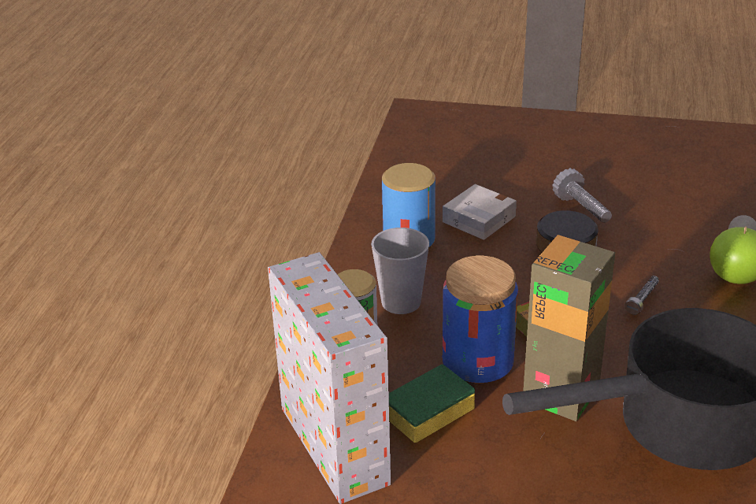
For this photo, is the box seen at (479, 211) or the jar seen at (479, 318) closer to the camera?
The jar.
Range to the bolt seen at (637, 301)? [m]
1.4 m.
What's the camera depth reading for the can seen at (409, 198)? [m]
1.5 m.
Report the depth value at the spot at pixel (462, 283). [m]
1.3 m.
Who's closer to the camera, the spot at pixel (111, 434) or the spot at pixel (457, 460)?
The spot at pixel (457, 460).
Depth check: is the spot at pixel (573, 454) in front of the spot at pixel (625, 88) from the camera's point of view? (yes/no)
Yes.
Depth estimate for the spot at pixel (639, 404), please. [m]
1.2 m.
What depth does the camera see the spot at pixel (694, 416) at? [m]
1.2 m.
